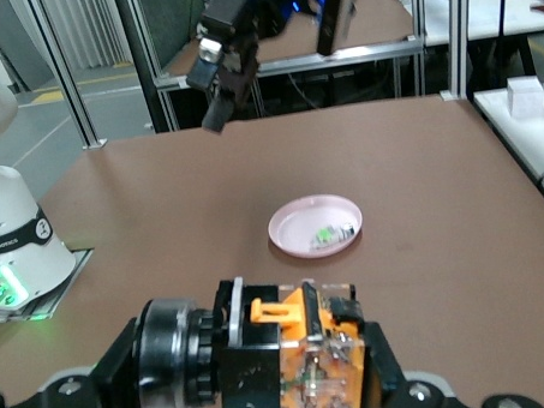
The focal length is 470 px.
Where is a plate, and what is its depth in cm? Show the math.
Pixel: (309, 219)
Edge pixels: (268, 226), (360, 226)
Size in pixels = 360 - 268 = 92 px
Actual size ~ 18.0 cm
Depth = focal length * actual size / size in pixels = 470 * 18.0 / 92 = 92.0 cm
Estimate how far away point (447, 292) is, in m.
0.73
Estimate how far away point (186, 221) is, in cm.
102.5
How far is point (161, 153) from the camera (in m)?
1.36
